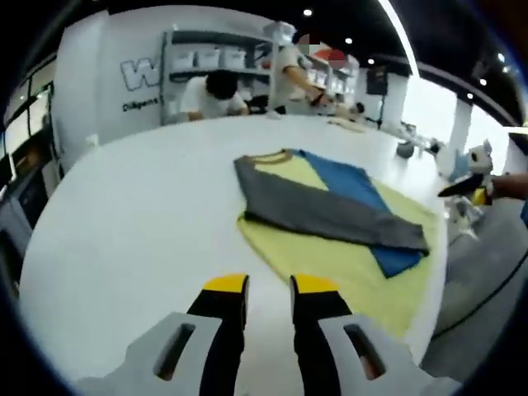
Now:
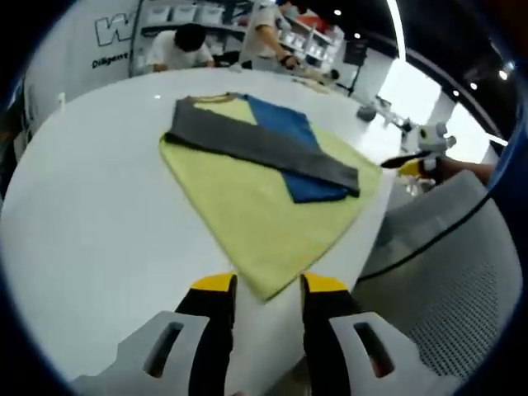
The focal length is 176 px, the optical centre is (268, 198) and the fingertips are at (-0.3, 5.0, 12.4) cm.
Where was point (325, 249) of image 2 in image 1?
[410, 317]
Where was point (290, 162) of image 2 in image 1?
[374, 235]
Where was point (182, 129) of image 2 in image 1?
[260, 204]
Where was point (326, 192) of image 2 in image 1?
[406, 261]
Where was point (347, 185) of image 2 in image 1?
[421, 247]
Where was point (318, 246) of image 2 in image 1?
[406, 316]
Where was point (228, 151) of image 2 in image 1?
[316, 230]
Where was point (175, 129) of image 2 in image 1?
[252, 205]
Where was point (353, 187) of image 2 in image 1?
[425, 248]
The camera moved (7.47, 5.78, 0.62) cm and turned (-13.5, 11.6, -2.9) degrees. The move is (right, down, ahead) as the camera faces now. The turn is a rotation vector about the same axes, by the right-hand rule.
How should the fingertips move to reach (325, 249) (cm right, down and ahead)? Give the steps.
Same point in image 1: (410, 317)
Lens distortion: too large to triangulate
Estimated depth ≈ 17.1 cm
Right of the camera ≈ 6.0 cm
Down from the camera ≈ 5.3 cm
From the fingertips = (right, down, depth) - fingertips = (6.0, 5.3, 17.1) - (-0.3, 5.0, 12.4) = (6.3, 0.3, 4.7) cm
Between the fingers? no
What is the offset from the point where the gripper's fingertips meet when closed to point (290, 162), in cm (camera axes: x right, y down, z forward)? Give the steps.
Same point in image 1: (374, 235)
Lens distortion: too large to triangulate
Estimated depth ≈ 26.0 cm
Right of the camera ≈ 3.4 cm
Down from the camera ≈ -5.6 cm
From the fingertips = (right, down, depth) - fingertips = (3.4, -5.6, 26.0) - (-0.3, 5.0, 12.4) = (3.7, -10.6, 13.6) cm
Between the fingers? no
